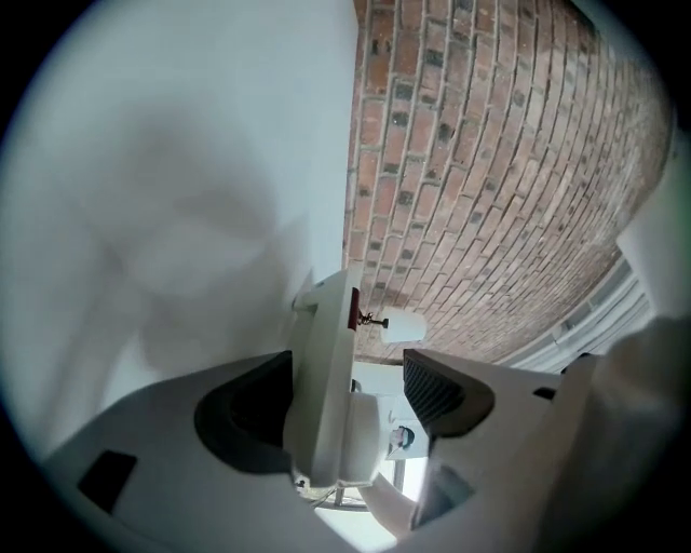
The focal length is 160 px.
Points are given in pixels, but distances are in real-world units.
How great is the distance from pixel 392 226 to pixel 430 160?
8.32 inches

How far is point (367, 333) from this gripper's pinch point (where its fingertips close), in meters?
0.962

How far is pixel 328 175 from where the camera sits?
0.238m

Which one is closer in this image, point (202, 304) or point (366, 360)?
point (202, 304)

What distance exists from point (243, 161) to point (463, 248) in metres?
0.620

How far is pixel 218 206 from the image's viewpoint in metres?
0.064

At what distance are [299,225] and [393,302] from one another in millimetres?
664

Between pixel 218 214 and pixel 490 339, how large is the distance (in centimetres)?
151.1

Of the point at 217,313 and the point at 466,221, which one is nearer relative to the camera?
the point at 217,313

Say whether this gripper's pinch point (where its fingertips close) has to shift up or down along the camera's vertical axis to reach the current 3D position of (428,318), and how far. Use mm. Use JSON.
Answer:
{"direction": "down", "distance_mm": 187}

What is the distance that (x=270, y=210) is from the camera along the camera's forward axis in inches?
4.25

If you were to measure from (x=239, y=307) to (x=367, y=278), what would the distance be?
57.8cm

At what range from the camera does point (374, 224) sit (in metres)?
0.483

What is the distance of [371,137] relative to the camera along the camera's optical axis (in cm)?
31.8

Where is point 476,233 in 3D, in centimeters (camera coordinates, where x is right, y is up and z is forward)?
(41.8, 12.7, 44.1)

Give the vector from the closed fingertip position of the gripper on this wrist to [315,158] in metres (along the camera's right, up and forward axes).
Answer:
(-0.045, 0.188, 0.057)

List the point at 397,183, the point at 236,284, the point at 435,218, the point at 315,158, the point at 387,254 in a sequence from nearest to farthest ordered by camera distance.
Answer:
1. the point at 236,284
2. the point at 315,158
3. the point at 397,183
4. the point at 435,218
5. the point at 387,254

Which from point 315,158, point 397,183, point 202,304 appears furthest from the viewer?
point 397,183

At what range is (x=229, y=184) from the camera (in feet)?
0.215

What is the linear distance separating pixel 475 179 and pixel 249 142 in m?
0.508

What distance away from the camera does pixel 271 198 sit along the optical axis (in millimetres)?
105

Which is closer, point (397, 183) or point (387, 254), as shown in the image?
point (397, 183)

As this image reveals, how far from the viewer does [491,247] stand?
1.509ft

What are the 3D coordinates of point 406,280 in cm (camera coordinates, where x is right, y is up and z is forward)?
(23.5, -2.9, 62.9)

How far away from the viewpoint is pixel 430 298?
68.8 centimetres

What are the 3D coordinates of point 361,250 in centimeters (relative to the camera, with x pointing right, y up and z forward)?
(4.7, 7.9, 55.8)

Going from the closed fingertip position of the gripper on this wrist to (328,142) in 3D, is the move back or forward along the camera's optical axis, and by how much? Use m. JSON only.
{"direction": "forward", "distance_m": 0.087}
